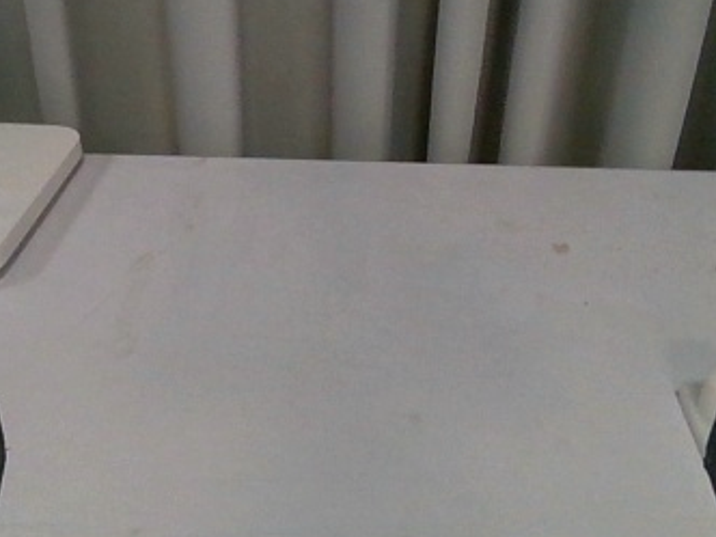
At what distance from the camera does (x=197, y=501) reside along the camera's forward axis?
1.019 feet

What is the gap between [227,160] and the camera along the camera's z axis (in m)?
0.541

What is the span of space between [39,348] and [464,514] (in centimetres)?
19.7

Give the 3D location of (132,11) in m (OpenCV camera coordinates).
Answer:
(-0.148, -0.169, 0.544)

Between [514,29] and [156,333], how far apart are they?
0.309 metres

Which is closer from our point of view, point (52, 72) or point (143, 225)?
point (143, 225)

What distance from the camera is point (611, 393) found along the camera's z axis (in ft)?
1.219

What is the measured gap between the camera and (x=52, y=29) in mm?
527

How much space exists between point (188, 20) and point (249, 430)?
0.298 m

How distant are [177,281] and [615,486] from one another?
219 millimetres

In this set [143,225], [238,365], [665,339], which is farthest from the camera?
[143,225]

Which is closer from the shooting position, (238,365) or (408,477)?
(408,477)

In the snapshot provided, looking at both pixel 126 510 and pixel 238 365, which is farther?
pixel 238 365

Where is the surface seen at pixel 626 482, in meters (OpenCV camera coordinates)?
(0.098, 0.078, 0.331)

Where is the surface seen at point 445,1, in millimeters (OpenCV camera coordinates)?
(52, -161, 517)

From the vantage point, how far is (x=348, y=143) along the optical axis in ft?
1.905

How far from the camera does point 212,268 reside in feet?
1.430

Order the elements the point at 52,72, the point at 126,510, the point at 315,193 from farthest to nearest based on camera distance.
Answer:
the point at 52,72
the point at 315,193
the point at 126,510

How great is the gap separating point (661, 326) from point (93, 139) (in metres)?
0.391

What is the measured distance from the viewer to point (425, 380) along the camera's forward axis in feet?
1.220

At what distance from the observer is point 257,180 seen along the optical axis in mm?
518

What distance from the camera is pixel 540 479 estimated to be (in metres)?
0.329

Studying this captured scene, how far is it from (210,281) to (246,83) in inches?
7.76
